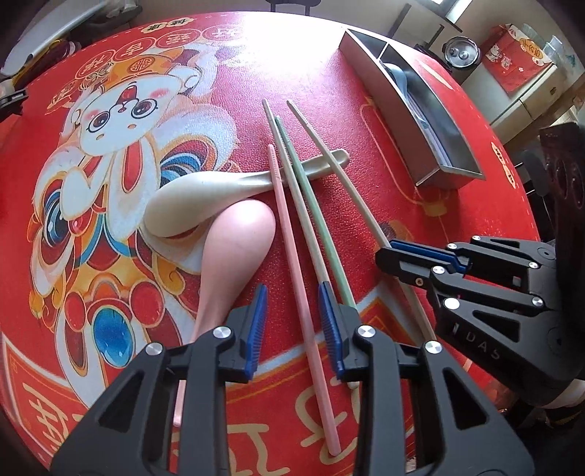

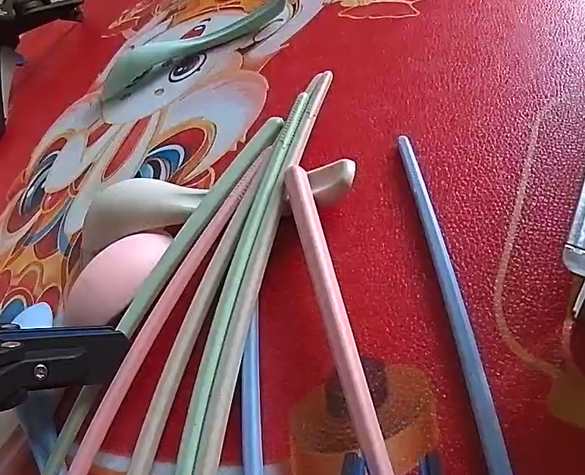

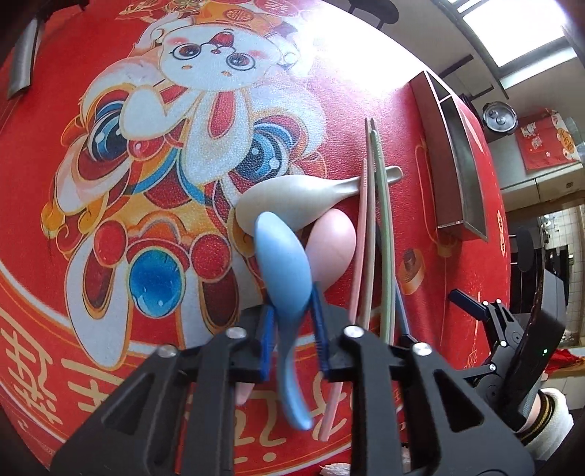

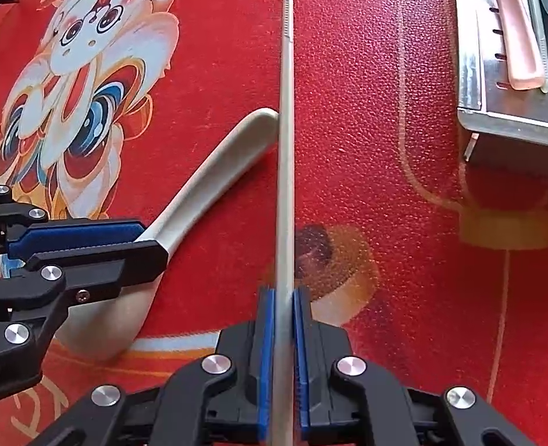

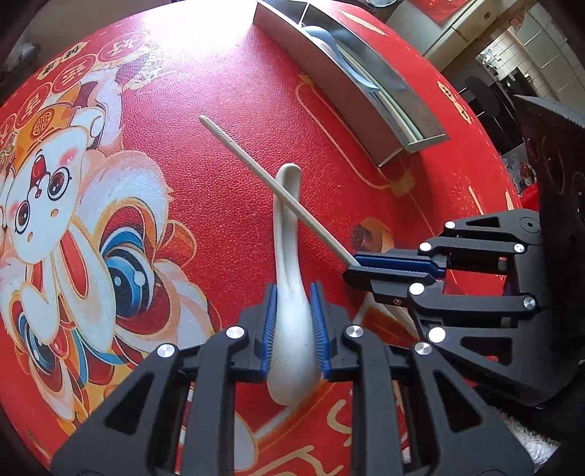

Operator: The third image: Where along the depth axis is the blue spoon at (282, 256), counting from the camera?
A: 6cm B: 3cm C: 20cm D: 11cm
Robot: D
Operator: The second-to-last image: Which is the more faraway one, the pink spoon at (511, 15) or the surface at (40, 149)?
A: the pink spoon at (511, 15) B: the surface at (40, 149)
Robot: B
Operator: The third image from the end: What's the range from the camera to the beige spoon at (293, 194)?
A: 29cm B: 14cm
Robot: B
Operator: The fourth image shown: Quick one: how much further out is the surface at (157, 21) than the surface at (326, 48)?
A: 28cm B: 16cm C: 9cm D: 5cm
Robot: D
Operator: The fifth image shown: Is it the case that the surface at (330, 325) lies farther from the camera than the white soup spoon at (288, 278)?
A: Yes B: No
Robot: B
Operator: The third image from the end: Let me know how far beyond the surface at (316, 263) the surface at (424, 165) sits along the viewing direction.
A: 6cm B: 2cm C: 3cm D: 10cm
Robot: D
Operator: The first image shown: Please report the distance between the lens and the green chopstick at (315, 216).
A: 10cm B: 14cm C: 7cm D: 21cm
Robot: B
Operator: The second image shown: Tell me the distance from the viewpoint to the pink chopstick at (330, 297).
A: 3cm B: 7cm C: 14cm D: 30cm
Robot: C
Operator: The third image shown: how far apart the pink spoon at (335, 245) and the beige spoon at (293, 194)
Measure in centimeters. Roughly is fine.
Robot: 4cm
